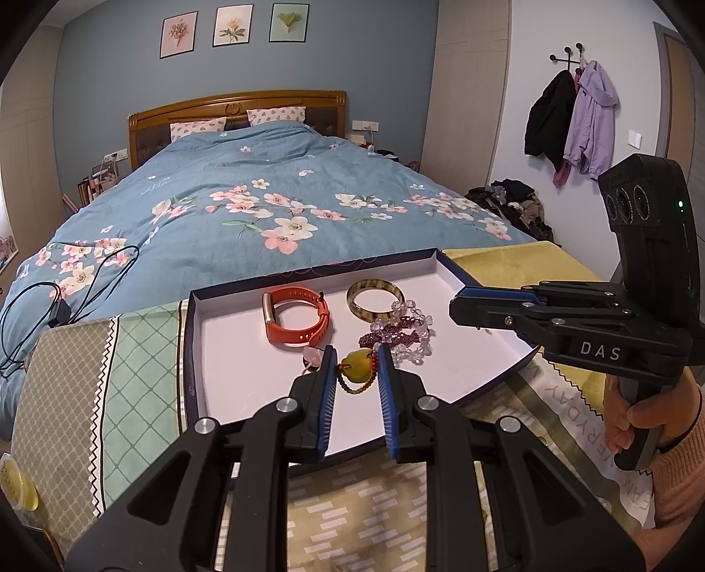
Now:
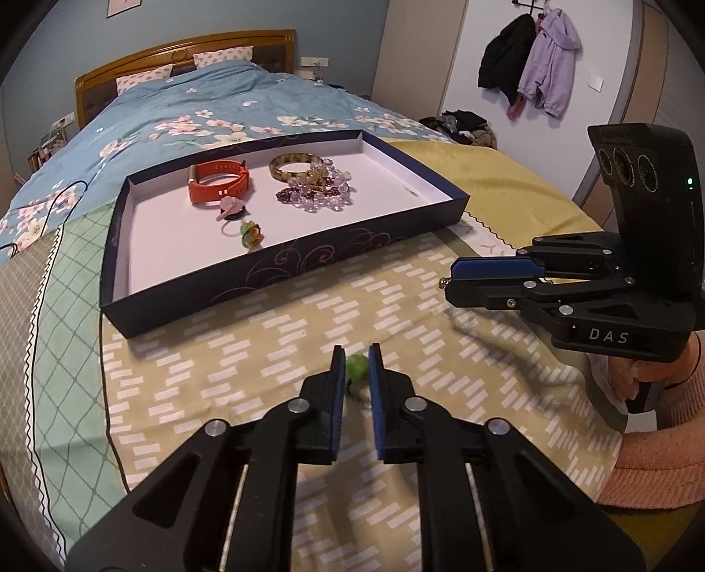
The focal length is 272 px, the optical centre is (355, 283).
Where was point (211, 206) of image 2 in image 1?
[290, 347]
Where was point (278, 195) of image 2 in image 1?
[361, 342]
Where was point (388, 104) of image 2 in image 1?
[439, 174]
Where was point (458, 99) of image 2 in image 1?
[506, 167]
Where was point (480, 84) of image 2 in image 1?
[527, 151]
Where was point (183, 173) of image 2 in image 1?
[255, 294]
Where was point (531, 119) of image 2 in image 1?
[576, 185]
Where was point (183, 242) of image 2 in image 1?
[266, 391]
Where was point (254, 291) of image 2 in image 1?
[347, 460]
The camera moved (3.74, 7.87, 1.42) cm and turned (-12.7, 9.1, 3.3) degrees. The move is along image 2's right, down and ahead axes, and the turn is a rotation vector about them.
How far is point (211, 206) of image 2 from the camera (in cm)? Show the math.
Match in image 1: (290, 347)
Lens distortion: too large to triangulate
Estimated depth ≈ 21.3 cm
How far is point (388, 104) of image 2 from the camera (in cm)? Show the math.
Match in image 1: (439, 174)
Lens distortion: too large to triangulate
Estimated depth ≈ 210.8 cm
